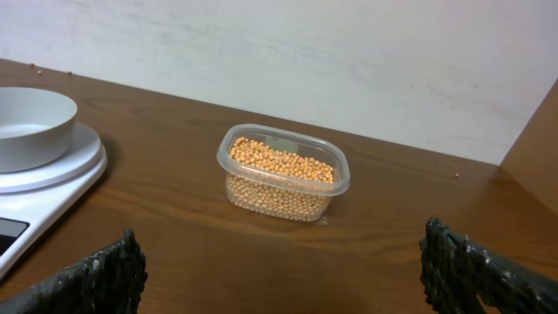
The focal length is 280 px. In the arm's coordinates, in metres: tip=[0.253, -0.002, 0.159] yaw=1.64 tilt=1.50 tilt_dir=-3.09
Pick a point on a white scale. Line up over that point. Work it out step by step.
White scale: at (44, 188)
Going straight down, the gripper lands: below the image
Error right in the image ≈ -0.214 m
Error up in the image ≈ 0.167 m
Image right, in the arm's axes = (cos(yaw), sin(yaw)) = (cos(1.64), sin(1.64)) = (-0.069, 0.998)
Image up, in the arm's axes = (-sin(yaw), cos(yaw)) = (-0.998, -0.069)
Move = error right × image right + error up × image up = -0.214 × (-0.069, 0.998) + 0.167 × (-0.998, -0.069) = (-0.152, -0.225) m
Goal = tip + move = (0.253, -0.002) + (-0.152, -0.225) = (0.101, -0.227) m
Distance to move = √((-0.152)² + (-0.225)²) = 0.272 m
Lined up before the move (within 0.02 m)? 0.272 ≥ 0.02, so no
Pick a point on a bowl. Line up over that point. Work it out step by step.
Bowl: at (37, 110)
Going straight down, the gripper lands: below the image
Error right in the image ≈ -0.268 m
Error up in the image ≈ 0.248 m
Image right, in the arm's axes = (cos(yaw), sin(yaw)) = (cos(1.64), sin(1.64)) = (-0.069, 0.998)
Image up, in the arm's axes = (-sin(yaw), cos(yaw)) = (-0.998, -0.069)
Move = error right × image right + error up × image up = -0.268 × (-0.069, 0.998) + 0.248 × (-0.998, -0.069) = (-0.229, -0.285) m
Goal = tip + move = (0.253, -0.002) + (-0.229, -0.285) = (0.024, -0.287) m
Distance to move = √((-0.229)² + (-0.285)²) = 0.366 m
Lined up before the move (within 0.02 m)? 0.366 ≥ 0.02, so no
